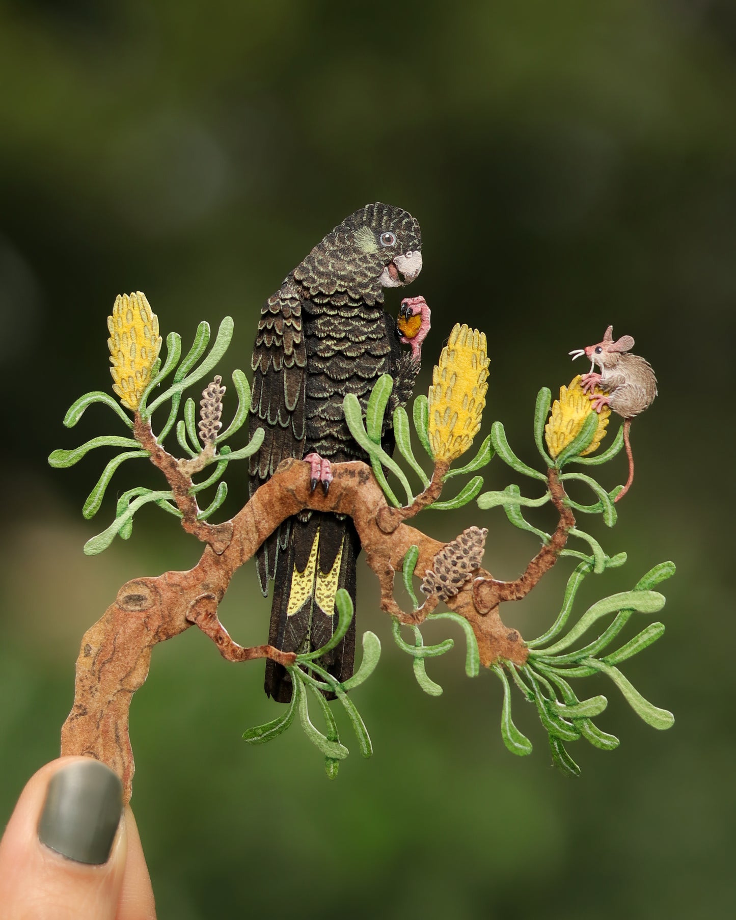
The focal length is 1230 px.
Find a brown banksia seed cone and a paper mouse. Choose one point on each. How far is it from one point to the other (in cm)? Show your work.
Brown banksia seed cone: at (455, 564), depth ≈ 18.0 cm
Paper mouse: at (619, 384), depth ≈ 18.1 cm
Gap in the image plane ≈ 3.6 cm
Depth gap = 18.1 - 18.0 = 0.1 cm
Distance = sqrt(gap in the image plane^2 + depth gap^2) = sqrt(3.6^2 + 0.1^2) = 3.6 cm
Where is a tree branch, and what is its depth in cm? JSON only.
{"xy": [216, 569], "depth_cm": 18.5}
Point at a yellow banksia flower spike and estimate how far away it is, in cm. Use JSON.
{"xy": [457, 393], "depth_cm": 18.0}
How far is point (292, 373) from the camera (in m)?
0.189
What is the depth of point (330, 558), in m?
0.190
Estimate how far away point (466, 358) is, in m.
0.180
